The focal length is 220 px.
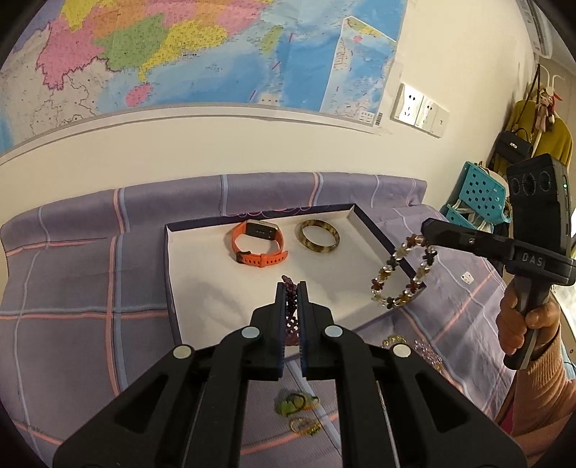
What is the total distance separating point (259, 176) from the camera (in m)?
0.349

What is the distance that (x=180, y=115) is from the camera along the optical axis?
0.242 metres

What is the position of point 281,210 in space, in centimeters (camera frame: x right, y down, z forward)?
(-1.1, -3.1, 30.7)

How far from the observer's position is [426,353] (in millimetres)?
207

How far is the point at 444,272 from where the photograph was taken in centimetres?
32.8

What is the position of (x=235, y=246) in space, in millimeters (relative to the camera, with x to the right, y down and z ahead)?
(-64, 17, 258)

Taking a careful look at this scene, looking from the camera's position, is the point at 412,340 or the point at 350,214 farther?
the point at 350,214

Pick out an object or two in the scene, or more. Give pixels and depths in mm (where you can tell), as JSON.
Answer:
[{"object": "purple bead strand", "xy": [290, 313]}, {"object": "bangle", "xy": [319, 236]}, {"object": "orange watch", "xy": [257, 243], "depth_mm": 290}, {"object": "flower-bead bracelet", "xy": [403, 272]}]

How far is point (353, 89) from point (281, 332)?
38.7 cm

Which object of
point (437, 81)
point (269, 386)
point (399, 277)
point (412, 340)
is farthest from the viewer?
point (437, 81)

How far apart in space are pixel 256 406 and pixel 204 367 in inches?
5.19

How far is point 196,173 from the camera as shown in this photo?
309 mm

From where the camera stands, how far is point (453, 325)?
243mm

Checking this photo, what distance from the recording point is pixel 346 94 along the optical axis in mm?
318

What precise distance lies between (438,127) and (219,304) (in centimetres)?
65.7

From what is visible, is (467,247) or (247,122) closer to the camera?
(467,247)

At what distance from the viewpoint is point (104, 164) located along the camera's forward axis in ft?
0.735

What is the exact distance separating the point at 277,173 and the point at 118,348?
33.8 cm
